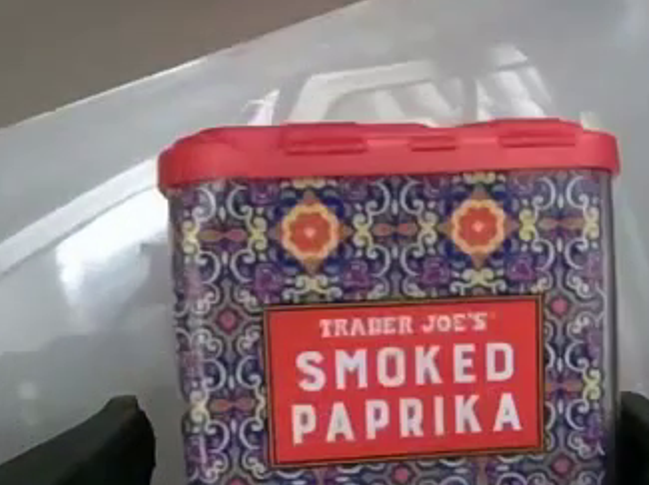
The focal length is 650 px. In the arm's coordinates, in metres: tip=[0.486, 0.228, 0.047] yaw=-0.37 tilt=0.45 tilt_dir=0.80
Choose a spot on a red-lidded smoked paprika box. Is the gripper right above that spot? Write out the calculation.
Red-lidded smoked paprika box: at (402, 380)
Spot straight below the gripper: (377, 429)
Gap right in the picture ≈ -0.004 m
Gap up in the picture ≈ 0.009 m
Picture right, in the arm's axes = (cos(yaw), sin(yaw)) = (cos(-0.37), sin(-0.37)) = (0.932, -0.362)
Picture up, in the arm's axes = (-sin(yaw), cos(yaw)) = (0.362, 0.932)
Move = gap right × picture right + gap up × picture up = -0.004 × (0.932, -0.362) + 0.009 × (0.362, 0.932) = (0.000, 0.010) m
Goal = tip + move = (0.486, 0.228) + (0.000, 0.010) = (0.486, 0.238) m
Distance to move = √(0.000² + 0.010²) = 0.010 m
Lined up (within 0.02 m)? 0.010 < 0.02, so yes
